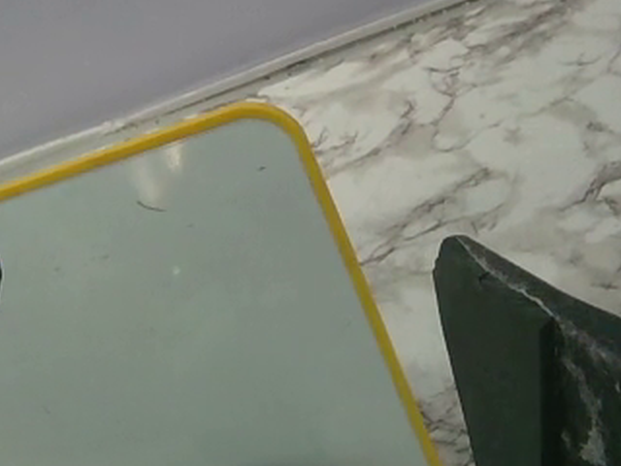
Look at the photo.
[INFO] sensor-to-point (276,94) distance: 73.7 cm
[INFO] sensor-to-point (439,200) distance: 60.7 cm
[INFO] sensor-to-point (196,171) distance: 33.7 cm
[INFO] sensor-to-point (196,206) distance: 34.7 cm
